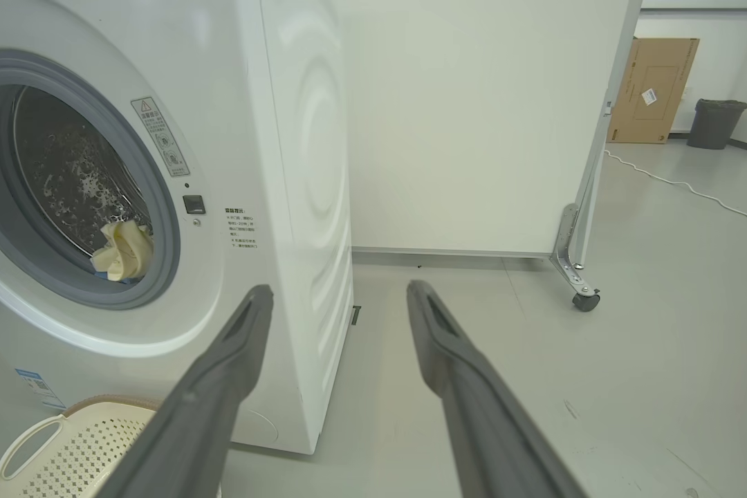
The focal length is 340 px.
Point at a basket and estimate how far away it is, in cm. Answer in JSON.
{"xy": [67, 469], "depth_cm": 53.1}
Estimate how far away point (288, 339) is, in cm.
43.3
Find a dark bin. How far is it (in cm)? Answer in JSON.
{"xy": [718, 113], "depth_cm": 219.0}
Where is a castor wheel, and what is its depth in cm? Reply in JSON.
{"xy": [583, 301], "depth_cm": 86.6}
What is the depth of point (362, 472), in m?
0.56
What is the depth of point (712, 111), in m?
2.21
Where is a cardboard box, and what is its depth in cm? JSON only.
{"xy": [660, 57], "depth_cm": 201.0}
